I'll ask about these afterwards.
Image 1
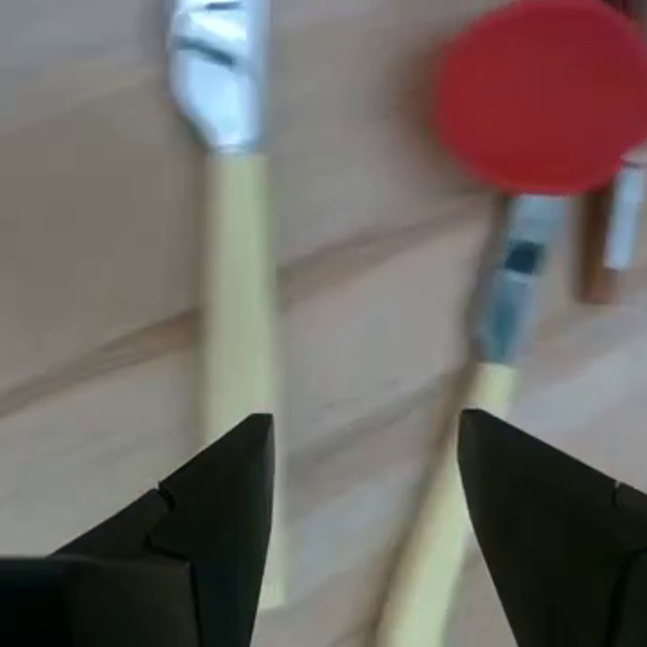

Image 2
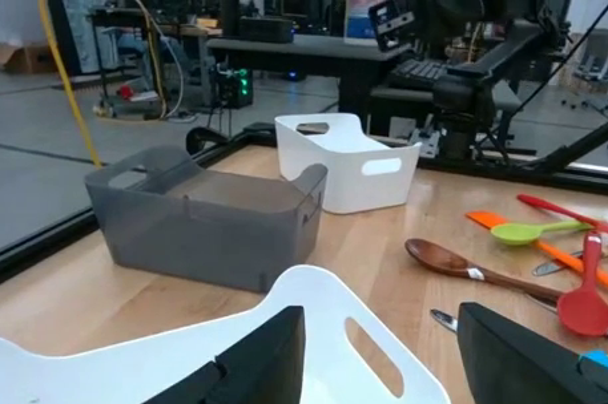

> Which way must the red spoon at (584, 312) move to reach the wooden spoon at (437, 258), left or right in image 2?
left
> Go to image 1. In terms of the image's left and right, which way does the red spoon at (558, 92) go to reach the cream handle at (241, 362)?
left
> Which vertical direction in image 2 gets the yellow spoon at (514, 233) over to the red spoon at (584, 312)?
down
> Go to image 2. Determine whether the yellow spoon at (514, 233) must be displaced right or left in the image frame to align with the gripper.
left
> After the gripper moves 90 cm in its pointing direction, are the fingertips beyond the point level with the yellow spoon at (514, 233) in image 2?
yes
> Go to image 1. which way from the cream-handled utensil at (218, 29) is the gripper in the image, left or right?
right
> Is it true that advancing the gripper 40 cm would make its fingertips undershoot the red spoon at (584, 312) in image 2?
no
